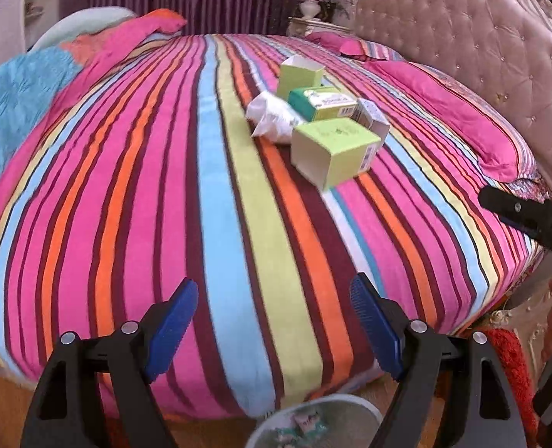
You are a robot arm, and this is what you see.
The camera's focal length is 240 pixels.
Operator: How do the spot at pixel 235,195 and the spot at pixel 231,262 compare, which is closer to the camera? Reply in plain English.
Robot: The spot at pixel 231,262 is nearer.
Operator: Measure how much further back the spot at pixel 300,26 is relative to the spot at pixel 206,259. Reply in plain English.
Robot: Roughly 1.212 m.
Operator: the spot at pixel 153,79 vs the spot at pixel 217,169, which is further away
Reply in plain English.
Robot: The spot at pixel 153,79, by depth.
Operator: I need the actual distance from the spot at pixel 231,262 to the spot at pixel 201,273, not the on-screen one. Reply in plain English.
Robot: Just about 0.024 m.
